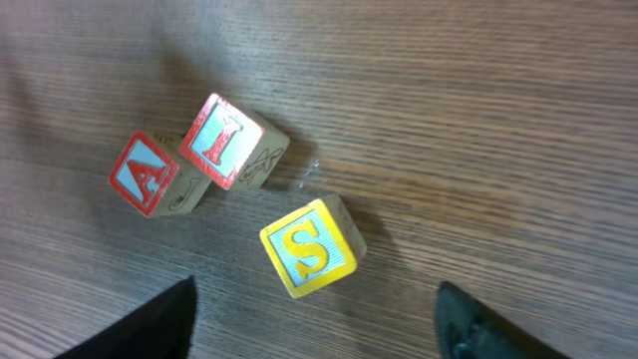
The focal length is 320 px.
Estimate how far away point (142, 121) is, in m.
0.179
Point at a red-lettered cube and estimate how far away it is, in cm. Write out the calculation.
Location: (156, 179)
Edge pixels: (125, 149), (196, 202)
Size in the image = √((196 − 125)² + (202 − 149)²) = 89 px
Real size ≈ 4.1 cm
Distance from the camera = focal length × real size ÷ size in the image = 320 × 4.1 ÷ 89 = 14.7 cm
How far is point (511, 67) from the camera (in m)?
0.129
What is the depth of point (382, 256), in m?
0.143
